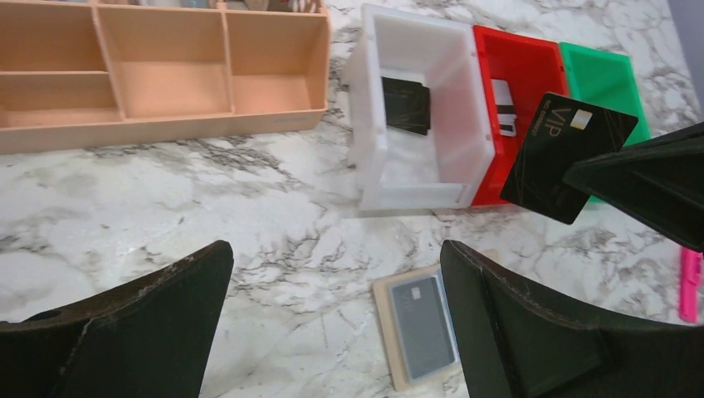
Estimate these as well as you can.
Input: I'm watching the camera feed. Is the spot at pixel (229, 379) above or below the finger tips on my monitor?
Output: below
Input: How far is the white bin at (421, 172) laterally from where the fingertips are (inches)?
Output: right 3.2
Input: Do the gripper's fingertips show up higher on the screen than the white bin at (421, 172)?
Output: no
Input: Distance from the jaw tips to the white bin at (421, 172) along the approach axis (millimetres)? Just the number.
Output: 197
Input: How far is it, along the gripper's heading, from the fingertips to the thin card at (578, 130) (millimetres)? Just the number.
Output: 96
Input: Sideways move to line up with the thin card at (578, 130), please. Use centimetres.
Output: right 14.8
